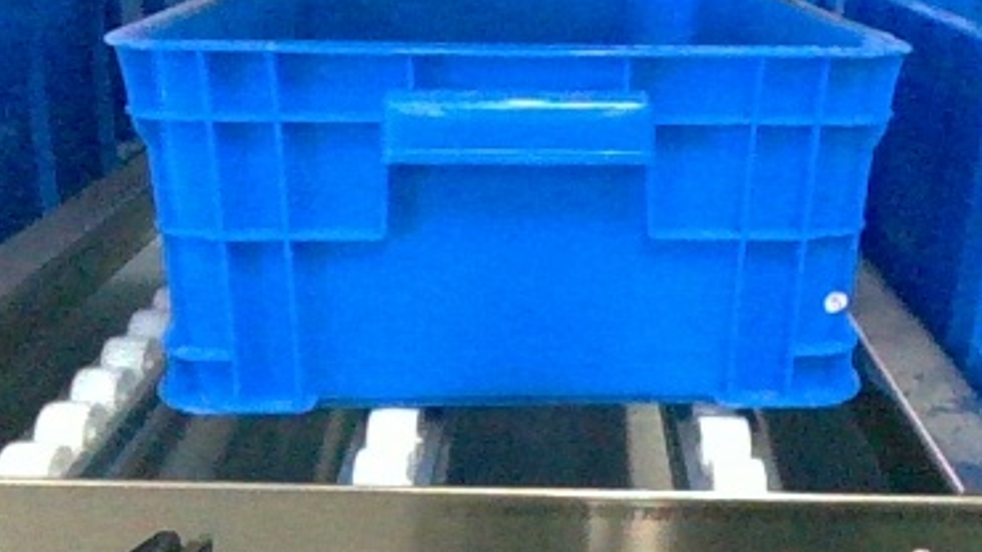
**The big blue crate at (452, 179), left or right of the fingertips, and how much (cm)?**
5.4 cm to the left

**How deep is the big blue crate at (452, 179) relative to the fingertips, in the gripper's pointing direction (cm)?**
Approximately 31.9 cm

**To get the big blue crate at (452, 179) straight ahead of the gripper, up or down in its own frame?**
Down

